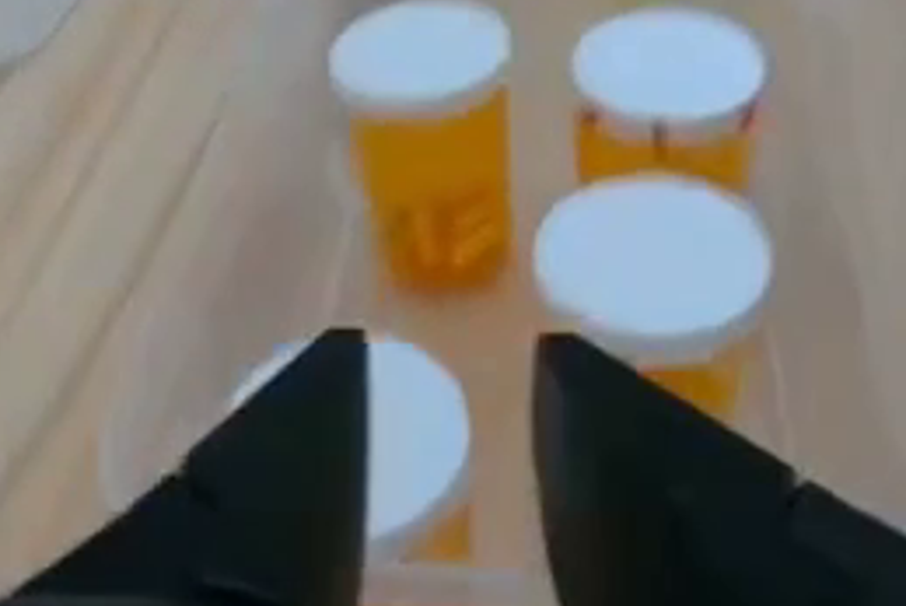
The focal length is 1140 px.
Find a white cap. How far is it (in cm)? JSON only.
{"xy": [655, 260], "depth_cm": 21.9}
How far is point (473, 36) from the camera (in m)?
0.287
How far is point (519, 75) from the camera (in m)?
0.388
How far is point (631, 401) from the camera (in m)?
0.088
